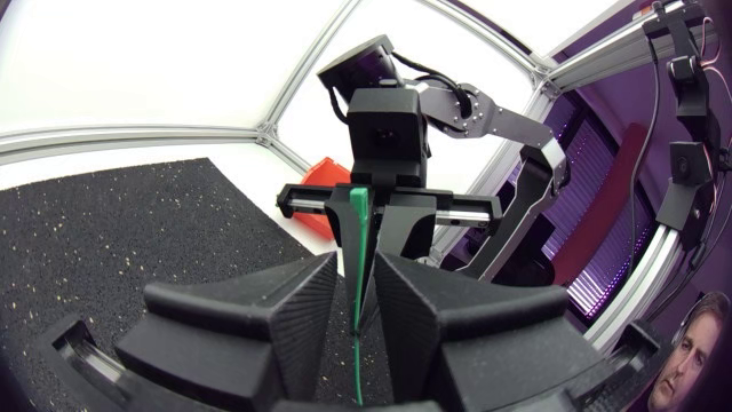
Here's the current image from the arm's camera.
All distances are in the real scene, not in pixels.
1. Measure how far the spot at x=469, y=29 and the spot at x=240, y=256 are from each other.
Straight line: 91.9 cm.
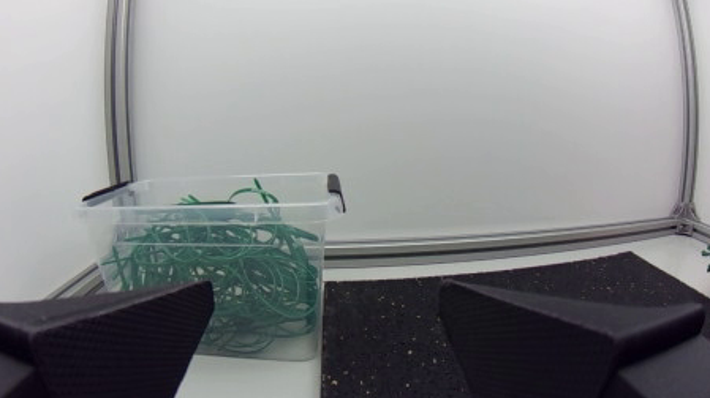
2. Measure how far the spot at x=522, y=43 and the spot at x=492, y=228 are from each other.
Straight line: 36.3 cm.
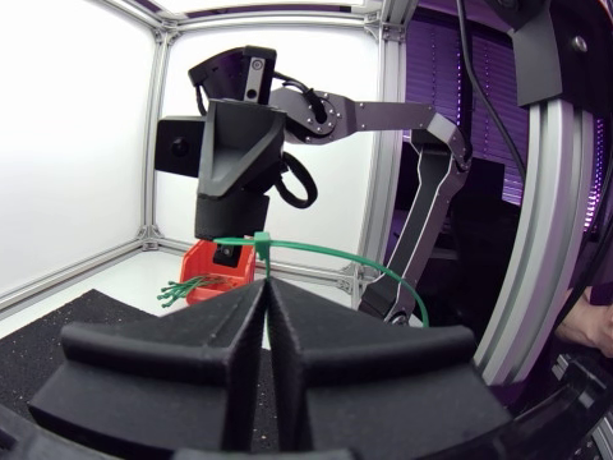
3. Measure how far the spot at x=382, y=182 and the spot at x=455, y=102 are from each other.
Straight line: 211.0 cm.
